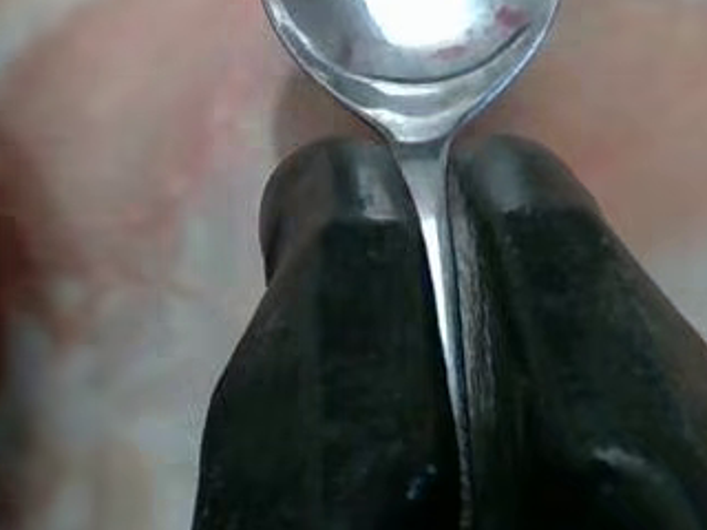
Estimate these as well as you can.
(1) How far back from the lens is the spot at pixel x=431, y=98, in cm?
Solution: 11.5
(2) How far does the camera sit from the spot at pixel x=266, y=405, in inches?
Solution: 2.4
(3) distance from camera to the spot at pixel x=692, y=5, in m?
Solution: 0.150
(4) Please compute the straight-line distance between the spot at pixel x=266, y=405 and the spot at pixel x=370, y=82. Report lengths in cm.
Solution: 6.4
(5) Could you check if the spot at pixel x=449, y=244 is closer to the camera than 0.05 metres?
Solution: no
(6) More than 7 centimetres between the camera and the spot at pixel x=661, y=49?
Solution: yes
